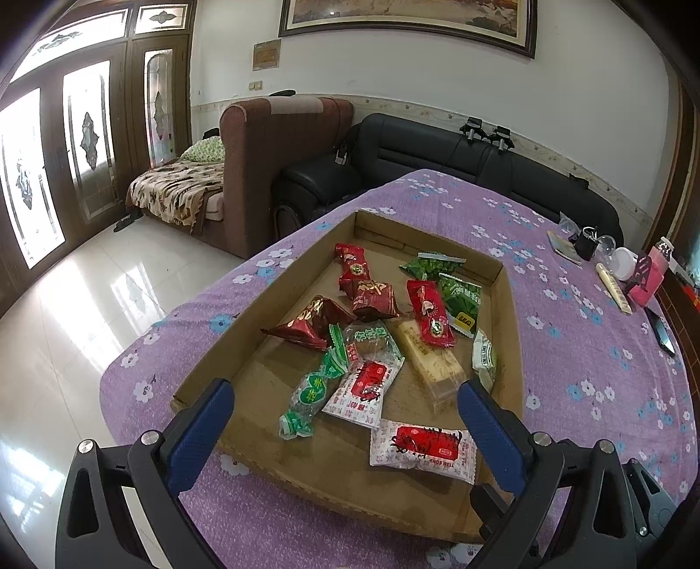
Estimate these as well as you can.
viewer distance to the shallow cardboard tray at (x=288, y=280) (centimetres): 22.6
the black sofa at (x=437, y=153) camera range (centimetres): 130.7
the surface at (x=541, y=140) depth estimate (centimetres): 110.1
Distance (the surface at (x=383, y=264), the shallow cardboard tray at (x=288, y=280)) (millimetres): 126
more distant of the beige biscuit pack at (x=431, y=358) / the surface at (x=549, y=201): surface at (x=549, y=201)
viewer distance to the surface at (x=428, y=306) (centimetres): 21.9
